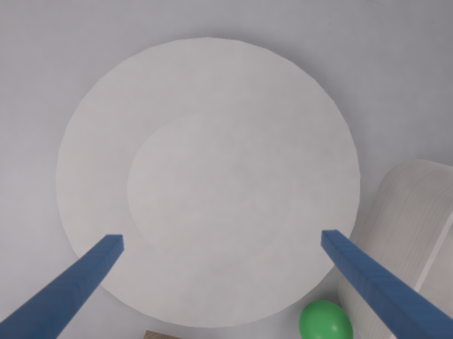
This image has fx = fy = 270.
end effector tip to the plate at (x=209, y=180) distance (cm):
8.3
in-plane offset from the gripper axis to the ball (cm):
7.9 right, 9.8 down
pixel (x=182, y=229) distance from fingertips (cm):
9.4
